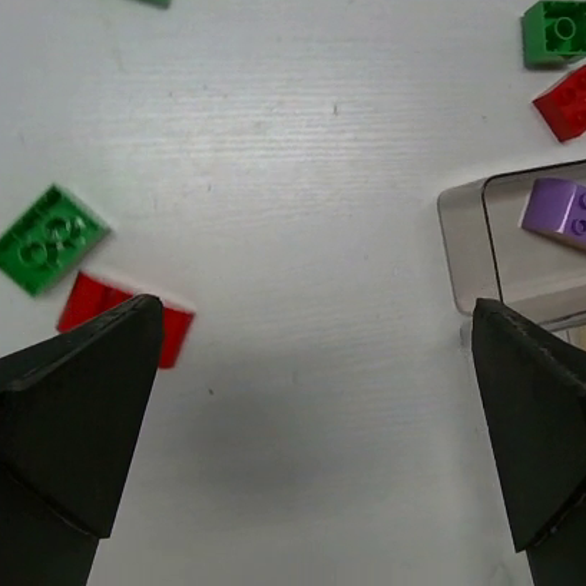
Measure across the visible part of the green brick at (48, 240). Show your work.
Physical size ≈ 4.8 cm
Edge pixels: (11, 278), (83, 206)
Size in the image = sqrt((83 - 11)^2 + (278 - 206)^2) = 102 px
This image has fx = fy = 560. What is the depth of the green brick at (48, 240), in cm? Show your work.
Distance = focal length * physical size / size in the image = 560 * 4.8 / 102 = 26.4 cm
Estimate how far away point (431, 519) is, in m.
0.331
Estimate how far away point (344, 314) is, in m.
0.321
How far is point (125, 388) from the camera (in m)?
0.125
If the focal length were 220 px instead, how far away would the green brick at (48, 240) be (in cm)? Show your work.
Distance = focal length * physical size / size in the image = 220 * 4.8 / 102 = 10.4 cm
